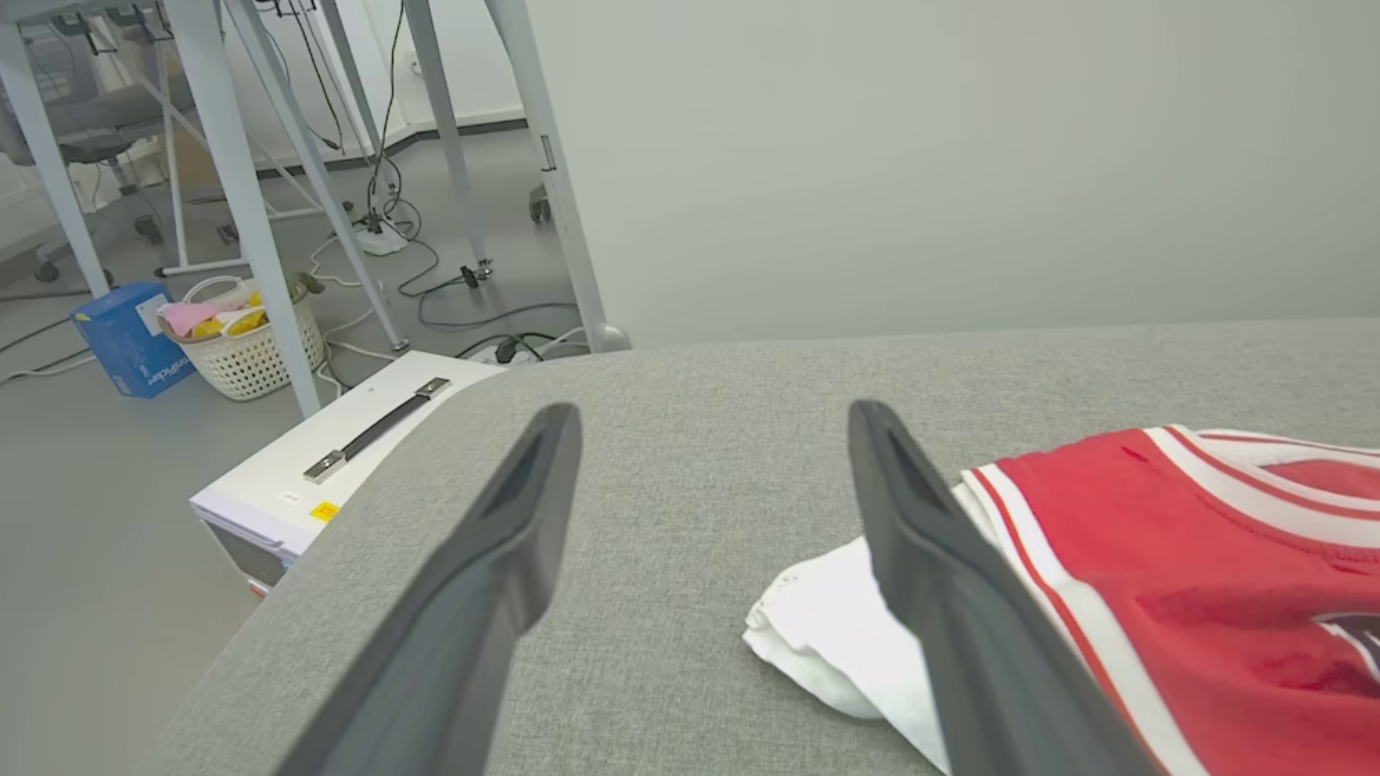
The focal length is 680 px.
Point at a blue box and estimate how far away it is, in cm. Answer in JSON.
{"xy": [142, 358], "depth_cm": 129.3}
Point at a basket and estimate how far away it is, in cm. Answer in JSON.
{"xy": [240, 365], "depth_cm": 120.8}
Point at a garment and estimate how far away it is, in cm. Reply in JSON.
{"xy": [1300, 591], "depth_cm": 20.0}
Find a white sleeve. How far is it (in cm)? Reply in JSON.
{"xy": [826, 632], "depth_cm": 22.8}
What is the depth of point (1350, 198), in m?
0.51
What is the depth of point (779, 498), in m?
0.31
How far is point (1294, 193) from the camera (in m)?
0.51
